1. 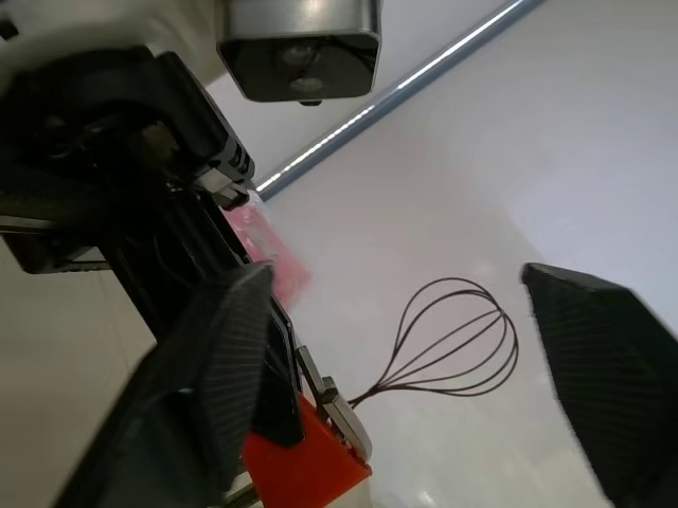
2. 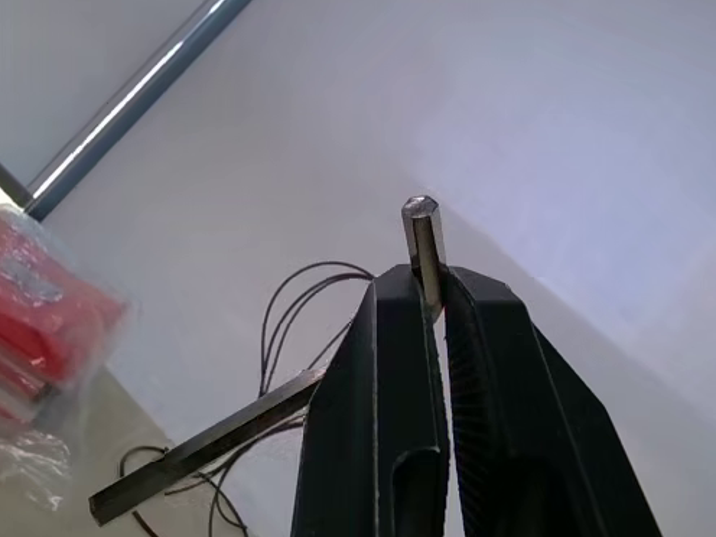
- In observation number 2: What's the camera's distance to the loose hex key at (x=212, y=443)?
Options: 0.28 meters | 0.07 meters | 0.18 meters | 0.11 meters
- 0.11 meters
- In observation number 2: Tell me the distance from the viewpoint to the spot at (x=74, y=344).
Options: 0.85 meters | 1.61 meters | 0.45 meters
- 0.45 meters
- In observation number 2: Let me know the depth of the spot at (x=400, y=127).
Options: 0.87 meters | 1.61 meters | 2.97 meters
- 0.87 meters
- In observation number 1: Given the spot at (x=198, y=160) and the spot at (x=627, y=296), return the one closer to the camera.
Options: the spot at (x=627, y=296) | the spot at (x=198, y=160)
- the spot at (x=627, y=296)
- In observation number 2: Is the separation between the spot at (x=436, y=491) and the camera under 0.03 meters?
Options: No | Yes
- No
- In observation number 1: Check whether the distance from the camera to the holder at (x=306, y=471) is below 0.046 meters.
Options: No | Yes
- No
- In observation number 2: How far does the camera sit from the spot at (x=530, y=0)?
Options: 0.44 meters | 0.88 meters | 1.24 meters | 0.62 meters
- 0.88 meters
